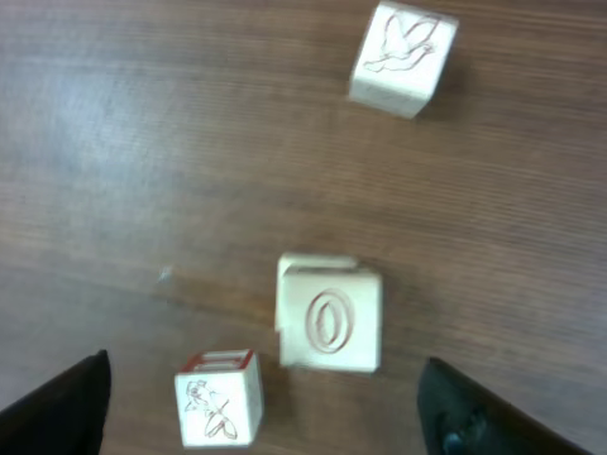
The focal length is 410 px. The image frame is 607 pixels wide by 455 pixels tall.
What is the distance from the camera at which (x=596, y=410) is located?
0.612 ft

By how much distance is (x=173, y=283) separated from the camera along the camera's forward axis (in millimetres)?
195

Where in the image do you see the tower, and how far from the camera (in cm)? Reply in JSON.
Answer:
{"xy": [330, 315], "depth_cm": 13.3}

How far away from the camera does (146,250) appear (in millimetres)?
196

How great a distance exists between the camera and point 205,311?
195mm

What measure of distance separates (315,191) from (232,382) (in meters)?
0.09

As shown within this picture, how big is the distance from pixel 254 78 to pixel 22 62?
0.12 m

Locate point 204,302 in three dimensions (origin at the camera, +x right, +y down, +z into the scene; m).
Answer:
(-0.048, 0.036, 0.195)

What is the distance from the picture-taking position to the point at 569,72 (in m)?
0.18

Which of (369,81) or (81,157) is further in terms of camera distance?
(81,157)

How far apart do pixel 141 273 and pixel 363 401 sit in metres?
0.12

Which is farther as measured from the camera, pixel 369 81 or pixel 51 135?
pixel 51 135

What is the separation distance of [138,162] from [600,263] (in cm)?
21.2

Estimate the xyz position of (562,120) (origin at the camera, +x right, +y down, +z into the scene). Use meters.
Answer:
(0.109, -0.046, 0.184)

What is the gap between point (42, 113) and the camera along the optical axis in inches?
7.77

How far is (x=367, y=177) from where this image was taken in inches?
7.44

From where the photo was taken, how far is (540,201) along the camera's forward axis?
7.30 inches

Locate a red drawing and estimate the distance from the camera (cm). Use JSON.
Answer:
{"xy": [220, 403], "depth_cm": 16.2}
